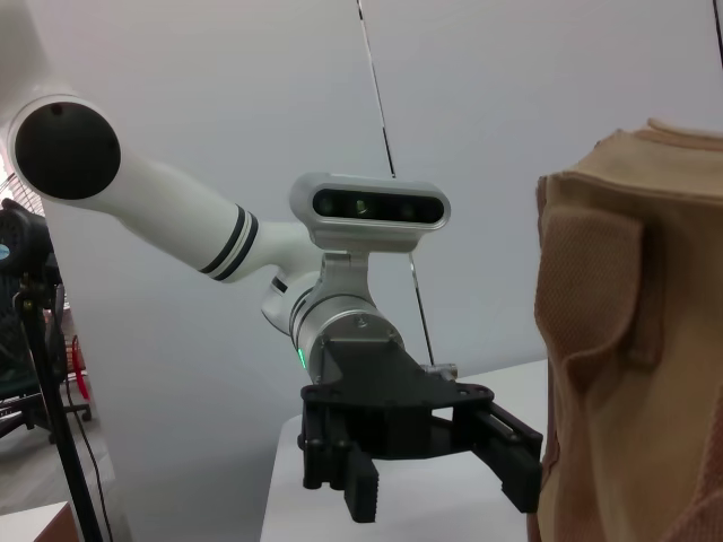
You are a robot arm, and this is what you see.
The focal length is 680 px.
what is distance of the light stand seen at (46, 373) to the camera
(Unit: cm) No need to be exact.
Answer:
164
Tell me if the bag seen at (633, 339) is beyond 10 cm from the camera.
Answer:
yes
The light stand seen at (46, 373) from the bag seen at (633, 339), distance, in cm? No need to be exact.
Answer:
163
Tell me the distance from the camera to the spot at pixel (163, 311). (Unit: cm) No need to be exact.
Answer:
80
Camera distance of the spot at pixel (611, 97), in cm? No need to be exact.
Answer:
79
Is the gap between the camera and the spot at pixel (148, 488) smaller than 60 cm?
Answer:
no
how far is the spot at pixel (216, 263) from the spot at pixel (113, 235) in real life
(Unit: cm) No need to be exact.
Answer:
33
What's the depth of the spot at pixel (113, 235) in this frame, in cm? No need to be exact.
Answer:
79
